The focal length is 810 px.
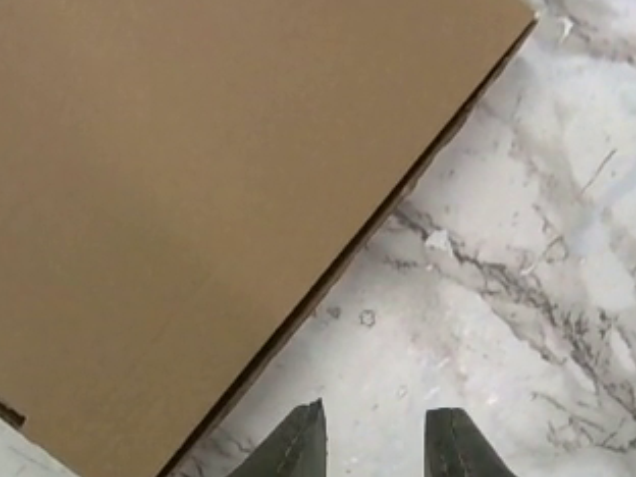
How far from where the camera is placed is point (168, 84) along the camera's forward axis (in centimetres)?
24.9

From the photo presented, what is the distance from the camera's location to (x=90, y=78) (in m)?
0.249

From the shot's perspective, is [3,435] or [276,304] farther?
[3,435]

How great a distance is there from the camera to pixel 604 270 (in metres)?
0.284

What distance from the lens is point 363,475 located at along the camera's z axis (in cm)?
27.5

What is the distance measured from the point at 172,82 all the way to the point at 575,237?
0.147m

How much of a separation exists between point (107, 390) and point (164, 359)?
0.019 m

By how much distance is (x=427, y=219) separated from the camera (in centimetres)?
28.3

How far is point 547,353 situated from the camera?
0.281 metres

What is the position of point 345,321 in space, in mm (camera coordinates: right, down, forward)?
(10, 29, 279)

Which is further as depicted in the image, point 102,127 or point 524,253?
point 524,253

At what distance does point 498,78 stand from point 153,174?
0.126m

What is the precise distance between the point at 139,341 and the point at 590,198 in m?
0.164

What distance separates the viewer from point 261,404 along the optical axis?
276 mm

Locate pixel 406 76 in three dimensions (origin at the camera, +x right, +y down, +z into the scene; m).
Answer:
(0.028, -0.049, 0.251)

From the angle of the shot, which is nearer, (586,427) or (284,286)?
(284,286)

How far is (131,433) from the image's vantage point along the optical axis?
0.240 m

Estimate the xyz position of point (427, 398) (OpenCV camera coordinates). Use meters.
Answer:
(0.039, 0.057, 0.278)

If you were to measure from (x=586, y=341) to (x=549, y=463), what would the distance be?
0.153 feet

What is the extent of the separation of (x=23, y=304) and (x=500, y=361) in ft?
0.514

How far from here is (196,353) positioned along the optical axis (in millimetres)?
242
